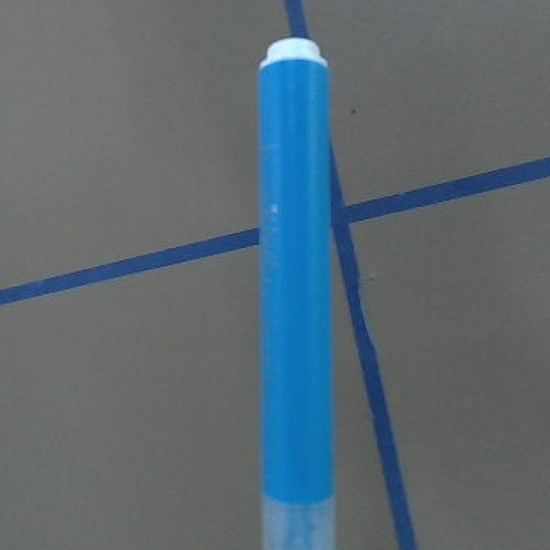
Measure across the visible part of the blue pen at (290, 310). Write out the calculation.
Physical size ≈ 1.4 cm
Opposite edges: (262, 310), (329, 310)
Size in the image = 329 - 262 = 67 px
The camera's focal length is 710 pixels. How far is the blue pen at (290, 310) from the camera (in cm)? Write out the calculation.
Distance = focal length × physical size / size in the image = 710 × 1.4 / 67 = 14.8 cm
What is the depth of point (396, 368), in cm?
39.5
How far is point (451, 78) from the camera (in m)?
0.389
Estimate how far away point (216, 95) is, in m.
0.431
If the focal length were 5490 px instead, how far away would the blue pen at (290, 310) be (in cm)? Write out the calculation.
Distance = focal length × physical size / size in the image = 5490 × 1.4 / 67 = 114.7 cm
